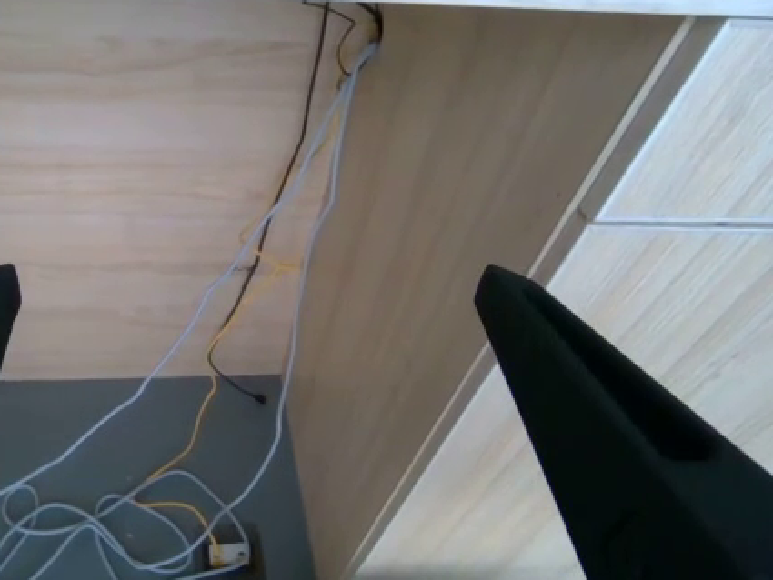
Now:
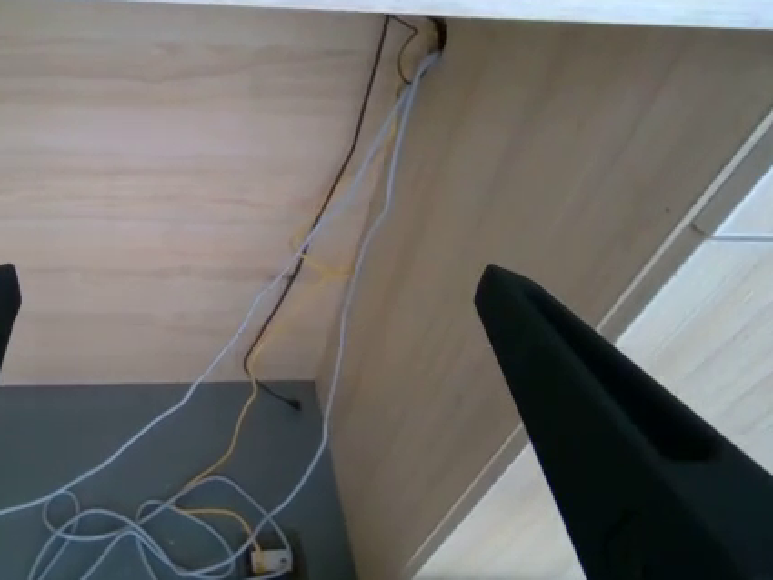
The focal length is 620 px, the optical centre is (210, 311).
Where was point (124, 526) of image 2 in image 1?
[82, 520]
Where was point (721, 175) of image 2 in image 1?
[600, 160]
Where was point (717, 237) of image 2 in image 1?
[598, 222]
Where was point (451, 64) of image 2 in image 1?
[386, 55]
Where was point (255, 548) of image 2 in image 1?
[212, 541]
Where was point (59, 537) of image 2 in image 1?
[16, 531]
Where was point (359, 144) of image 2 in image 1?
[307, 137]
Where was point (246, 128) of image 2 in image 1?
[193, 121]
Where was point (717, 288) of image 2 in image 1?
[608, 272]
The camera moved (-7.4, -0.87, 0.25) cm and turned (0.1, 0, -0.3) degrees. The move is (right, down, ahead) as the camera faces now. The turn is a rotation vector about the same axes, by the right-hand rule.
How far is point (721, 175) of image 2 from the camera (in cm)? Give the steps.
Same point in image 1: (600, 160)
Lens distortion: small
Without the rotation = (600, 160) rotated by (-0.1, 0, 0.3) degrees = (601, 163)
Shift in x = 601 - 721 = -120 px
Pixels from centre = 601 - 210 = 391 px
Depth = (focal length × move right - pixels from centre × move ahead) / shift = (620 × (-7.4) - 391 × 0.25) / (-120) = (-4588 - 97.75) / (-120) = -4685.75 / (-120) = 39.0 cm
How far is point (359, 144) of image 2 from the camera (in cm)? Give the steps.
Same point in image 1: (307, 137)
Lens distortion: small
Without the rotation = (307, 137) rotated by (-0.1, 0, 0.3) degrees = (308, 139)
Shift in x = 308 - 359 = -51 px
Pixels from centre = 308 - 210 = 98 px
Depth = (focal length × move right - pixels from centre × move ahead) / shift = (620 × (-7.4) - 98 × 0.25) / (-51) = (-4588 - 24.5) / (-51) = -4612.5 / (-51) = 90.4 cm
